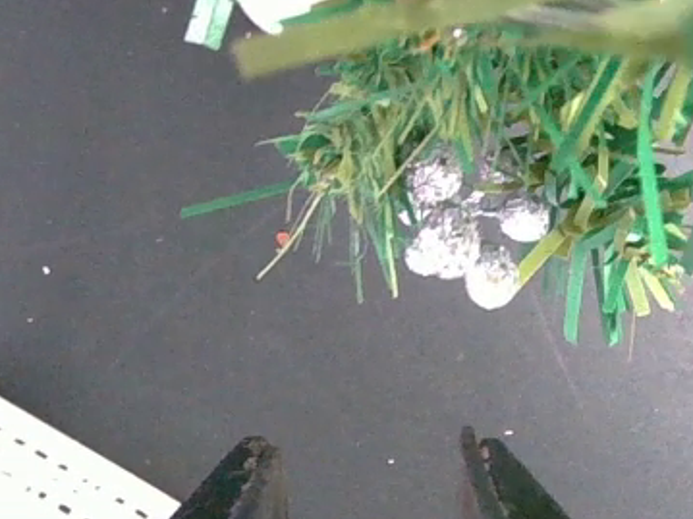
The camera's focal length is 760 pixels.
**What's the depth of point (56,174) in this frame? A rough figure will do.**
29 centimeters

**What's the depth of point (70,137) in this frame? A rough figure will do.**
28 centimeters

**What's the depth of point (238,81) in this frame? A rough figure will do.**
27 centimeters

